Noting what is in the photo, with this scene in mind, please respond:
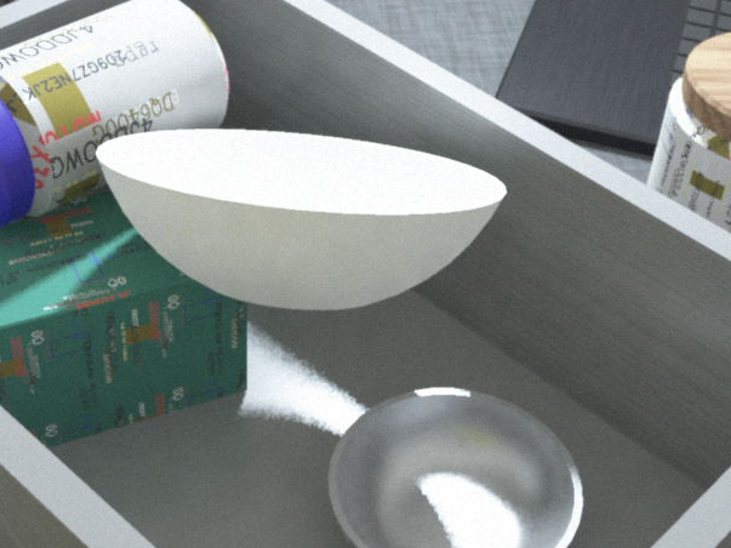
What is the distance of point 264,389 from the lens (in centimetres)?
59.1

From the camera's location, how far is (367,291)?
46.9 centimetres

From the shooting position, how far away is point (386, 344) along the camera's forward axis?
0.616 meters

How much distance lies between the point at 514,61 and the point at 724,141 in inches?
8.76

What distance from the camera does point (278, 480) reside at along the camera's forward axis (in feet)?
1.819

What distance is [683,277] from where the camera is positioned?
1.690 feet

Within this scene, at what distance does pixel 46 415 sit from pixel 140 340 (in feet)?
0.162

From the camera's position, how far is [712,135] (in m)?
0.581

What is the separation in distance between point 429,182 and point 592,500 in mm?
148

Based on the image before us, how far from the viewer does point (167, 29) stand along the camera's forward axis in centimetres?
55.5

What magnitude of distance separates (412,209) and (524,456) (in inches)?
4.40

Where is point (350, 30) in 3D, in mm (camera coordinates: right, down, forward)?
(-6, -107, 593)

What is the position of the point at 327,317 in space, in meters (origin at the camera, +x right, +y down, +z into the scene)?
(-0.017, 0.020, 0.627)

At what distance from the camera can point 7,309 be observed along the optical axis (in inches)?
20.18
